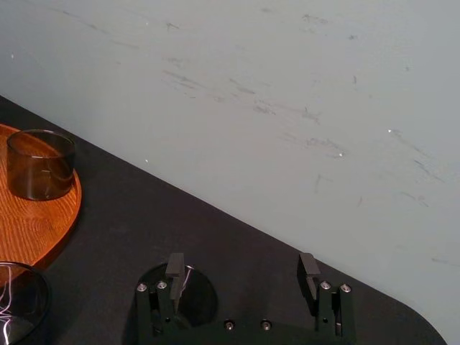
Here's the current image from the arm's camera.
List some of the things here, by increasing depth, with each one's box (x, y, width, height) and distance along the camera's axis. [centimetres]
- black round object: [0, 262, 51, 83]; 20.0 cm
- black round object: [139, 264, 79, 70]; 24.4 cm
- round wooden tray: [0, 124, 82, 144]; 27.8 cm
- brown glass cup: [7, 129, 68, 72]; 29.3 cm

